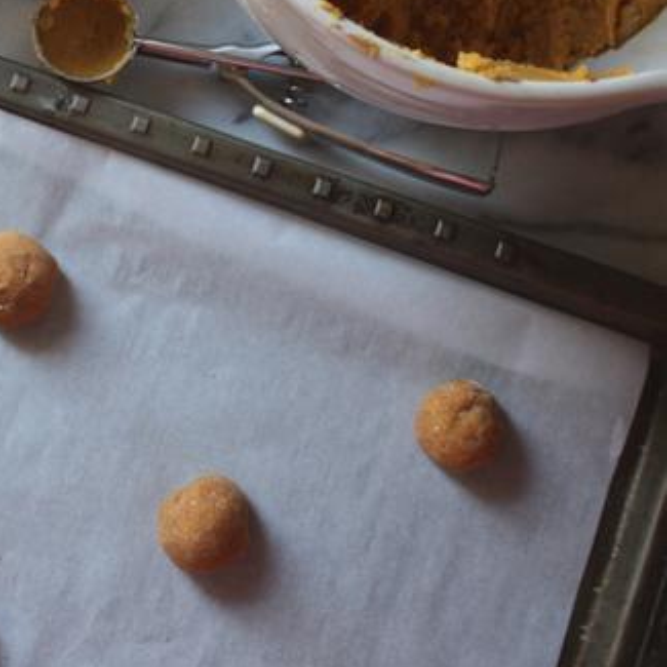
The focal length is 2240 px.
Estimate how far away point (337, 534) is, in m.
0.852
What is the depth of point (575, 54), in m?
0.803
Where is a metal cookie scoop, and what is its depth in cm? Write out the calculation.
Location: (113, 42)
Opposite edges: (35, 9), (491, 185)
Apparent size = sqrt((491 - 35)^2 + (185 - 9)^2) = 489 px
Real size: about 18.9 cm
Depth = focal length * real size / apparent size = 2240 * 18.9 / 489 = 86.6 cm
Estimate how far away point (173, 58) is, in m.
0.867
